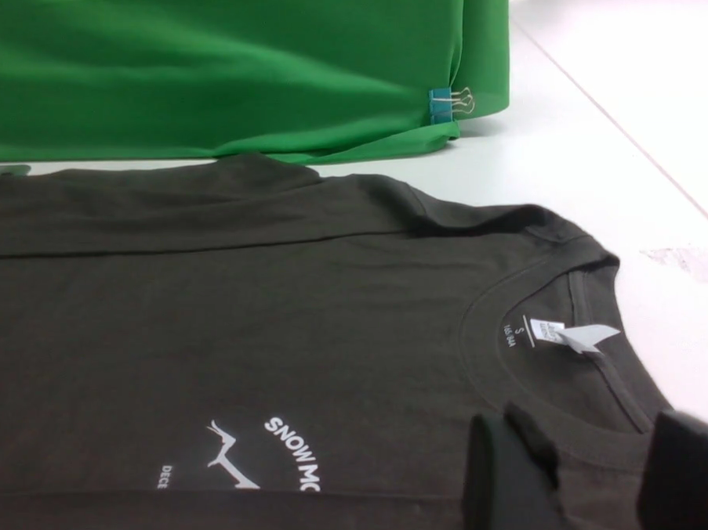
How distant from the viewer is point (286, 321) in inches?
17.41

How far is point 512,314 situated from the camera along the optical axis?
446mm

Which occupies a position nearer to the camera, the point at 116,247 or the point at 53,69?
the point at 116,247

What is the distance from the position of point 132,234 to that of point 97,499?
10.13 inches

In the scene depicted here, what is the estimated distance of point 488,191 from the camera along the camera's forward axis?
1.968 ft

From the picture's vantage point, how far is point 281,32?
24.85 inches

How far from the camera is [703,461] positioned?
0.307 feet

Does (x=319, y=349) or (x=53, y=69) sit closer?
(x=319, y=349)

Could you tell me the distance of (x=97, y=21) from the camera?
0.619 meters

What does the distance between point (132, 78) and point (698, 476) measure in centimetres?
63.2

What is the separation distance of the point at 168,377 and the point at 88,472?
0.073 meters

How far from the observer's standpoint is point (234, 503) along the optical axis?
12.64 inches

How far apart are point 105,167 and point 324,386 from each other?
1.264 ft

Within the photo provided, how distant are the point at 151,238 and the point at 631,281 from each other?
341 millimetres

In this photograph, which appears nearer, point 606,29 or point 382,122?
point 382,122

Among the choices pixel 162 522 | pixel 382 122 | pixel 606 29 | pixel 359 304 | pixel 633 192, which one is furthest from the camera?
pixel 606 29

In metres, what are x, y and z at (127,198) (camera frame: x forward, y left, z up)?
(0.576, 0.185, 0.055)

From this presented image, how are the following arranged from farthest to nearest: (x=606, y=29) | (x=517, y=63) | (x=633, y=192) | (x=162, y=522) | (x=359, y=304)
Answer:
1. (x=606, y=29)
2. (x=517, y=63)
3. (x=633, y=192)
4. (x=359, y=304)
5. (x=162, y=522)

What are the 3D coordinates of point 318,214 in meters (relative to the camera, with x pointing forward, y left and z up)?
(0.564, 0.028, 0.041)

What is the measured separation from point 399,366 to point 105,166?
401 mm

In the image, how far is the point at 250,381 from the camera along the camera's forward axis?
393 millimetres

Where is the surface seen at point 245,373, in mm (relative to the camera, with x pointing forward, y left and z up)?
(398, 61, -61)

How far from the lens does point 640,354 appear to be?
41.3 cm
